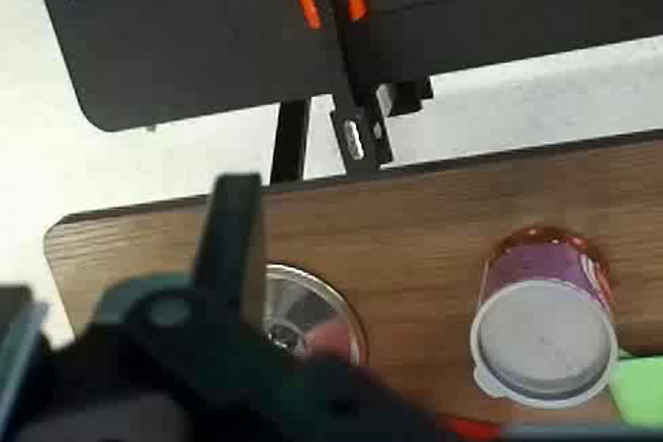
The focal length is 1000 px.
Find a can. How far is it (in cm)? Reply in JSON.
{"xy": [542, 337], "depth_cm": 45.8}
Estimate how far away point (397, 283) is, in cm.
52.7
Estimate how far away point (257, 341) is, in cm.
11.2
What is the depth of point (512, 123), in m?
1.266
